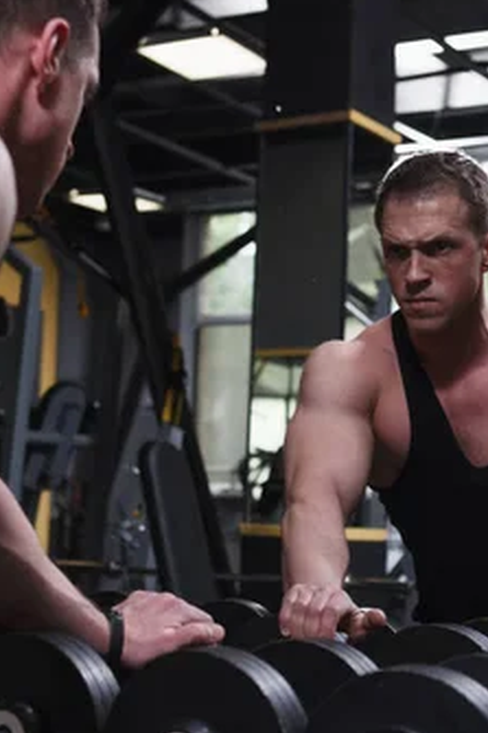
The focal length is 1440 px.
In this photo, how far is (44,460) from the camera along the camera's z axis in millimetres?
6629

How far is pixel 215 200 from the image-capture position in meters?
10.0

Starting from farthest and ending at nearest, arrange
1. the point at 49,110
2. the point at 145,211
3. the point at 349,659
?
the point at 145,211 > the point at 349,659 > the point at 49,110

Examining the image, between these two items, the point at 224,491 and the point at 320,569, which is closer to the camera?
the point at 320,569

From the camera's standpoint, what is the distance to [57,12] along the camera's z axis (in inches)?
47.7

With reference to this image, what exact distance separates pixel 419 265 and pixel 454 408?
24 cm

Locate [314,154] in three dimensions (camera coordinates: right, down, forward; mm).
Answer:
(234, -707, 4841)

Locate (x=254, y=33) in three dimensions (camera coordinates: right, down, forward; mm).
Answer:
(51, -1531, 6708)

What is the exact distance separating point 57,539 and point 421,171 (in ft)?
21.1

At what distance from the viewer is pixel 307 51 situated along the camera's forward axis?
4.90 metres

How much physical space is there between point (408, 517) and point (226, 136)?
264 inches

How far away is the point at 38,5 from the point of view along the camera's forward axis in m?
1.20

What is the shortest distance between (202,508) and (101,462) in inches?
107

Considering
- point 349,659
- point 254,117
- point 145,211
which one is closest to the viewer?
point 349,659

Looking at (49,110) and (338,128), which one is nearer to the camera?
(49,110)

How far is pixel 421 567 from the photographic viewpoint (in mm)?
2243

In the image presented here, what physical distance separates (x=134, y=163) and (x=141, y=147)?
0.40m

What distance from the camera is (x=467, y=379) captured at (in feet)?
7.32

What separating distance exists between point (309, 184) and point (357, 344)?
261 centimetres

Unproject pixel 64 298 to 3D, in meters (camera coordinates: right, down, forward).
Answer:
(-1.30, -0.49, 10.54)

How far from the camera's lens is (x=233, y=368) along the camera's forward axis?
33.4 feet

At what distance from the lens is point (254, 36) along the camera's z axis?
6.73 metres

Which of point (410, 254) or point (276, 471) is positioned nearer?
point (410, 254)
